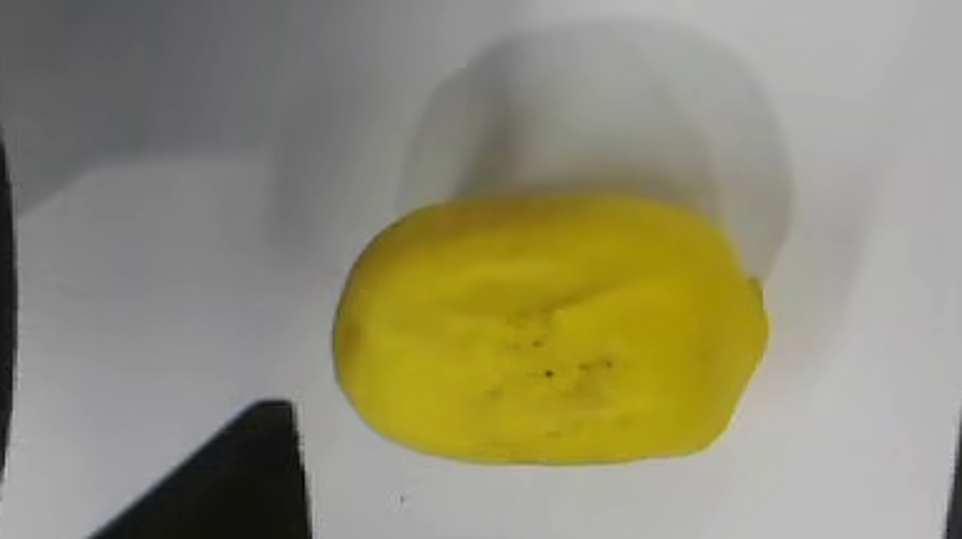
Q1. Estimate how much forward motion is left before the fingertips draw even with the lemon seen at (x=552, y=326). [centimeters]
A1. Roughly 6.0 centimeters.

